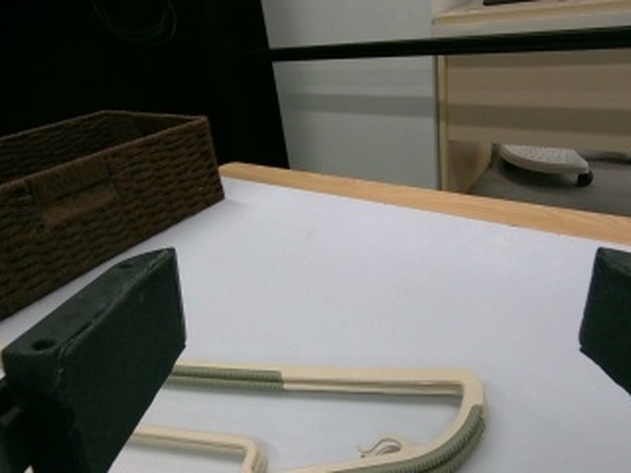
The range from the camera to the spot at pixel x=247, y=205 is 596 mm.
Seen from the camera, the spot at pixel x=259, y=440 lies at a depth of 274 mm.
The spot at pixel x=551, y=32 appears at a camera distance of 928 mm.
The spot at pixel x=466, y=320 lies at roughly 332 mm from the camera.
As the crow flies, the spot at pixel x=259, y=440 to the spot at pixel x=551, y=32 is 1048 mm.
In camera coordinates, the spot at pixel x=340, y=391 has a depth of 294 mm.
